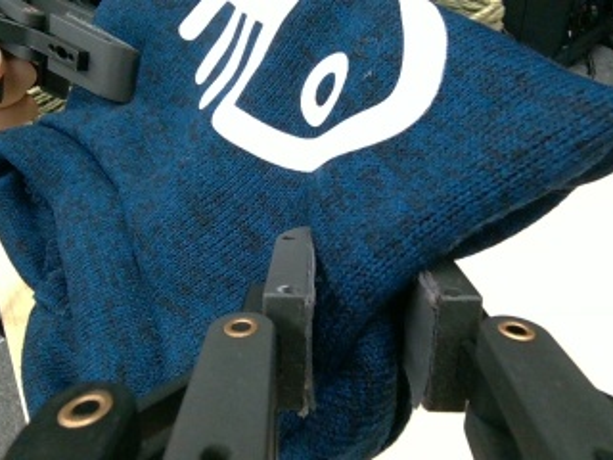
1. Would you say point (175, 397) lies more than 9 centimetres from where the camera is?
no
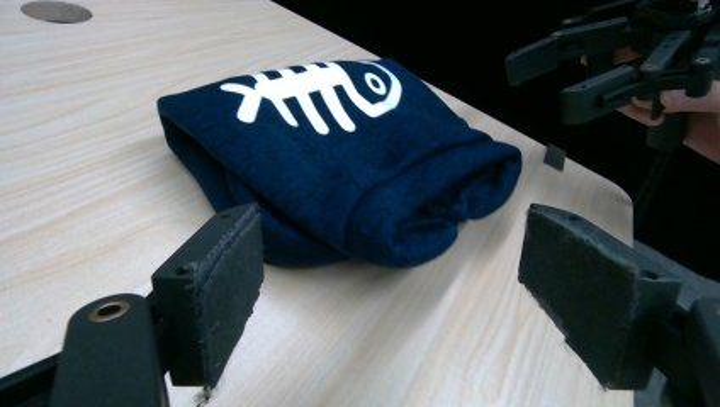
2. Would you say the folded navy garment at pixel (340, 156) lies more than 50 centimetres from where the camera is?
no
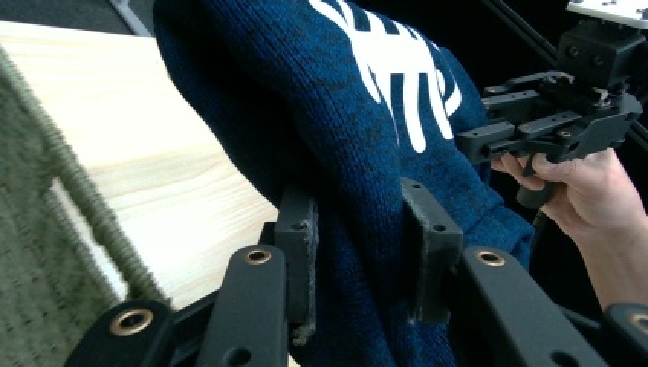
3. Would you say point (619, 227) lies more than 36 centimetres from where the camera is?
no
